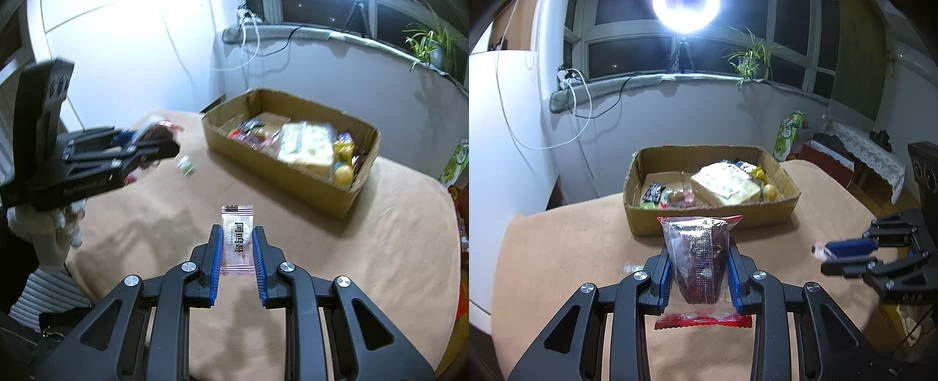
**the small green-white candy at column 187, row 166 or the spot at pixel column 273, row 191 nearer to camera
Answer in JSON.**
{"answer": "spot at pixel column 273, row 191"}

**Is it the case that the spot at pixel column 384, row 179 is closer to the camera than the small pink-white candy packet at column 237, row 241? Answer in JSON.**
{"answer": false}

**What's the straight distance from the small green-white candy at column 187, row 166 over to the spot at pixel column 115, row 89? Report lengths in inches. Answer in JSON.**
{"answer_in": 13.4}

**I want to know how far the box at column 282, row 178 is from the camera. Report lengths in inches. Answer in JSON.**
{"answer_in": 9.0}

